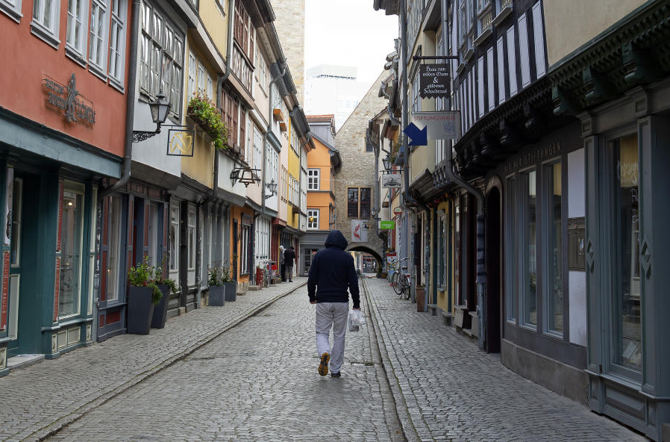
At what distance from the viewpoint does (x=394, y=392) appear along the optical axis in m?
8.37

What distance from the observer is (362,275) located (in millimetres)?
56918

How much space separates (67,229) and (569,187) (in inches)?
284

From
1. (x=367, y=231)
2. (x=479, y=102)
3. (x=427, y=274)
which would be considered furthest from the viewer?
(x=367, y=231)

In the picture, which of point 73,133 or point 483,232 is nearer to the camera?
point 73,133

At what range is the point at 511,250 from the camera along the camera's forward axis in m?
10.6

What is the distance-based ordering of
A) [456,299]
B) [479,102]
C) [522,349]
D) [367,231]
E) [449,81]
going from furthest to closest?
[367,231] → [456,299] → [449,81] → [479,102] → [522,349]

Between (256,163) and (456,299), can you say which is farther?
(256,163)

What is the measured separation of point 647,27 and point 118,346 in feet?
30.2

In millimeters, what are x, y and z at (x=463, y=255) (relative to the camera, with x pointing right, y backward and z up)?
(2760, -15722, -744)

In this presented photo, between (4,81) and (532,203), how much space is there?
6.62m

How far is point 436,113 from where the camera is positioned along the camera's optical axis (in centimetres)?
1331

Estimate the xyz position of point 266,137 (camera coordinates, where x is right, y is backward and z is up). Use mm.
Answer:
(-2925, -31284, 3596)

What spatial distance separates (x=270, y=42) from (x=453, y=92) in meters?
16.9

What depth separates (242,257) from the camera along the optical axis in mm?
28560

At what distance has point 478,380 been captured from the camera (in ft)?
30.0

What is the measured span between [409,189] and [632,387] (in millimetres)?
15552

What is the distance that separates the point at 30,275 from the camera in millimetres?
10128

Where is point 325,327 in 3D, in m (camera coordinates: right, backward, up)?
(-0.12, -9.61, -1.40)

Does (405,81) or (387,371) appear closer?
(387,371)

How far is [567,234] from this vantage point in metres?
8.24

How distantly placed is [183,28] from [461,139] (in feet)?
23.8

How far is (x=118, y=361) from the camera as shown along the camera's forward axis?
33.2ft
